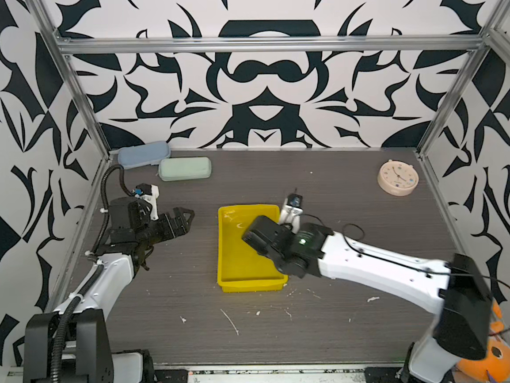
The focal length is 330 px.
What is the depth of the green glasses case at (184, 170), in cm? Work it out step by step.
Endpoints: (158, 170), (211, 170)
Actual span ≈ 18.2 cm
Span in pixels = 211 − 158 = 53 px
Depth = focal length × actual span / span in pixels = 330 × 18.2 / 53 = 113.3 cm
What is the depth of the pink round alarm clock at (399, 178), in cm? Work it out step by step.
Endpoints: (378, 178), (420, 178)
Actual span ≈ 14.0 cm
Span in pixels = 420 − 378 = 42 px
Depth = focal length × actual span / span in pixels = 330 × 14.0 / 42 = 110.0 cm
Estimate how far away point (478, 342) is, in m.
0.436
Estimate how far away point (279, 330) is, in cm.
83.9
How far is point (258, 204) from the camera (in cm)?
99.2
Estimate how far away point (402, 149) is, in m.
1.270
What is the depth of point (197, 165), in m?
1.144
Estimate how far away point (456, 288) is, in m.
0.516
